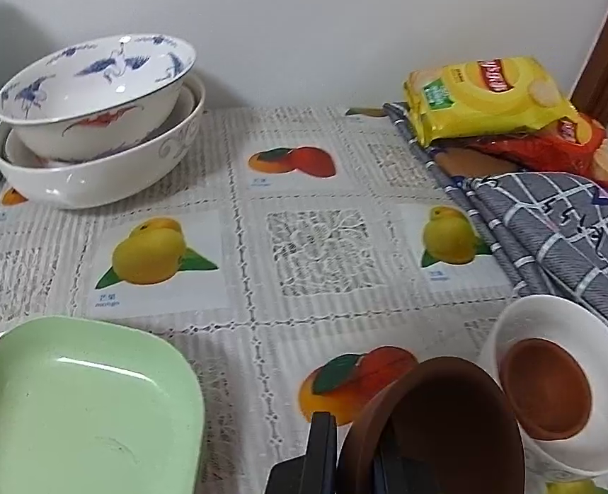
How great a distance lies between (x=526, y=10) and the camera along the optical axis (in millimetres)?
471

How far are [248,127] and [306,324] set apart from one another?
0.251 metres

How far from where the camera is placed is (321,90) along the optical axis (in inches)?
19.98

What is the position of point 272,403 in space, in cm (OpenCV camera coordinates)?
(-1.9, 9.0, 24.0)

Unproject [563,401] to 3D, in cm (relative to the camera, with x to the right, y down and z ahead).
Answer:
(16.3, 9.3, 22.6)

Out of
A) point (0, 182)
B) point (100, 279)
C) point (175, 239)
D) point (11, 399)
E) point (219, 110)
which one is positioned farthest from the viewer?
point (219, 110)

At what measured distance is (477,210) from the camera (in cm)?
37.3

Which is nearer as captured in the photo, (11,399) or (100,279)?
(11,399)

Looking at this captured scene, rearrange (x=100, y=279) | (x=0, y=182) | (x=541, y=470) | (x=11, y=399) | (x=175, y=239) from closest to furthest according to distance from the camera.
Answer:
(x=541, y=470)
(x=11, y=399)
(x=100, y=279)
(x=175, y=239)
(x=0, y=182)

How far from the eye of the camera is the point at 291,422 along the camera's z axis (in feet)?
0.765

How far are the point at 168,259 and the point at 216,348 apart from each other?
81mm

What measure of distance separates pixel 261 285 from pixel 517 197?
23.1cm

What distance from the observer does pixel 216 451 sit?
0.712 ft

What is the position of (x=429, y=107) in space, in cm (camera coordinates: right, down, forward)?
(12.4, -14.6, 41.9)

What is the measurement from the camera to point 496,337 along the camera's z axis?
0.724 feet

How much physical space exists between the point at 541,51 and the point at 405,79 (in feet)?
0.732

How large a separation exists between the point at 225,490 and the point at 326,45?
454mm

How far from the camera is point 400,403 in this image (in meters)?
0.123

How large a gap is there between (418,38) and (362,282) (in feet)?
1.135

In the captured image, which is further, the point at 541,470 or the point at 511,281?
the point at 511,281

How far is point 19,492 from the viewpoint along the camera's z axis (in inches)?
6.72

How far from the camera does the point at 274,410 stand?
9.36 inches
